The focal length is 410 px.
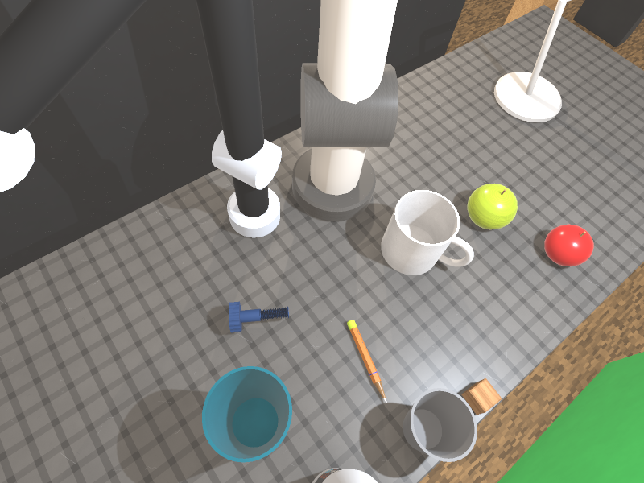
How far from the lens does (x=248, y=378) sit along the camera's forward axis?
43.3 centimetres

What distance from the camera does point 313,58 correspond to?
91.8 cm

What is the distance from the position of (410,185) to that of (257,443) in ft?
1.44

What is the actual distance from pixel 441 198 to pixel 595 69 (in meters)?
0.58

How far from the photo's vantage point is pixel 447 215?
56.4cm

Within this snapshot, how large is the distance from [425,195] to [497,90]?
36.4 cm

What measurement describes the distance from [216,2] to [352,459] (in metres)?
0.48

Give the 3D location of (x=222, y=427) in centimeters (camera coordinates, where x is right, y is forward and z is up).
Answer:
(-10.6, 43.7, -19.8)

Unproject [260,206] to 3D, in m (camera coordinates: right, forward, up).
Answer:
(-0.085, 0.564, 0.048)

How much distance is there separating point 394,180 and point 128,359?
46.6 centimetres

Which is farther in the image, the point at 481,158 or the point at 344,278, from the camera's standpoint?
the point at 481,158

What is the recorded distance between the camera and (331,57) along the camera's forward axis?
1.401 feet

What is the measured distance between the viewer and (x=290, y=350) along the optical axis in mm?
530

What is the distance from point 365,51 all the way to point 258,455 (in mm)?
405

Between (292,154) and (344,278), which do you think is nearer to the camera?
(344,278)

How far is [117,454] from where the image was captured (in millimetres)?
461

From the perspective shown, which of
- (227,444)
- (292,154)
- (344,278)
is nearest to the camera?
(227,444)

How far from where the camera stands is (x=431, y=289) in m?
0.59

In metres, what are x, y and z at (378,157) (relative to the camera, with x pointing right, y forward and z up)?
(0.096, 0.696, 0.143)

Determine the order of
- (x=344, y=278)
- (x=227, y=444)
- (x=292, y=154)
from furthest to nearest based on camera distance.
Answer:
(x=292, y=154)
(x=344, y=278)
(x=227, y=444)

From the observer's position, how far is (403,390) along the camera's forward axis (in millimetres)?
517

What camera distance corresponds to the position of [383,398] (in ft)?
1.66
